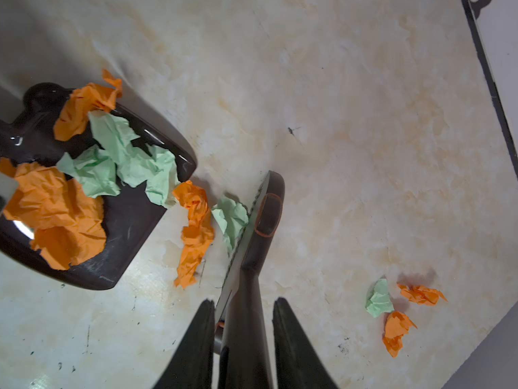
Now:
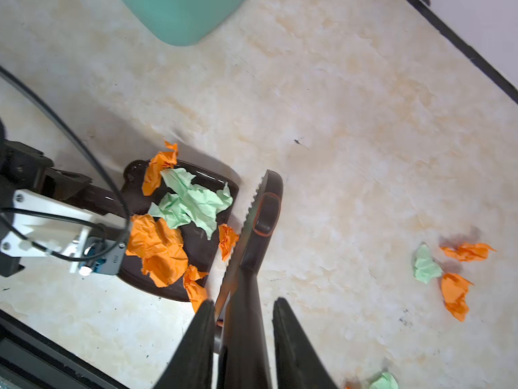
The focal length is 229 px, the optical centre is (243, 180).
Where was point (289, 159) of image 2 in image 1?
[275, 150]
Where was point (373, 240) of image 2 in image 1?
[338, 264]
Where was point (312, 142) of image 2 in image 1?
[307, 137]
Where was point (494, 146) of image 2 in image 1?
[477, 196]
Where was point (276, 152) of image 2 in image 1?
[262, 136]
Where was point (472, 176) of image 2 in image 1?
[449, 221]
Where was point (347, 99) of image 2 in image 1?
[362, 97]
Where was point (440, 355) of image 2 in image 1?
[363, 381]
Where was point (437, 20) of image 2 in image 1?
[477, 39]
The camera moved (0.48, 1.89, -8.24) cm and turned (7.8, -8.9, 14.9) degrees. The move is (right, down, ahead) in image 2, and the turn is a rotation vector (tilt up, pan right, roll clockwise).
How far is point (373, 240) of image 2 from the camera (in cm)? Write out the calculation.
In image 1: (338, 264)
Lens distortion: small, but non-square pixels can throw off triangulation
Depth by eye ≈ 36.7 cm
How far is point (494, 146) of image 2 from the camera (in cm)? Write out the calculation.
In image 1: (477, 196)
Lens distortion: small
Without the rotation = (477, 196) rotated by (-7.8, 8.9, -14.9) degrees = (564, 155)
Shift in x = 564 − 494 = 70 px
Pixels from centre = 564 − 243 = 321 px
Depth = (focal length × move right − pixels from centre × move ahead) / shift = (229 × 0.48 − 321 × (-8.24)) / 70 = (109.92 − (-2645.04)) / 70 = 2754.96 / 70 = 39.4 cm
